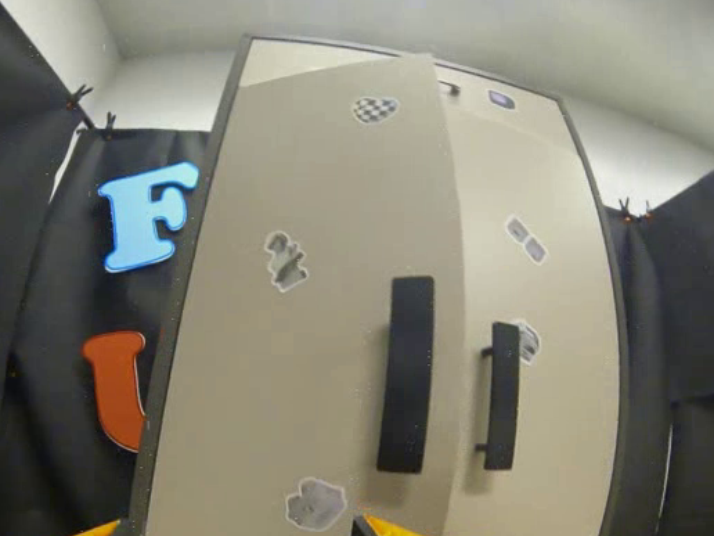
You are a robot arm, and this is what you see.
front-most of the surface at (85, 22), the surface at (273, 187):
surface at (273, 187)
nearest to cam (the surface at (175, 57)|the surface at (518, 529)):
surface at (518, 529)
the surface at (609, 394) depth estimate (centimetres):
41.1
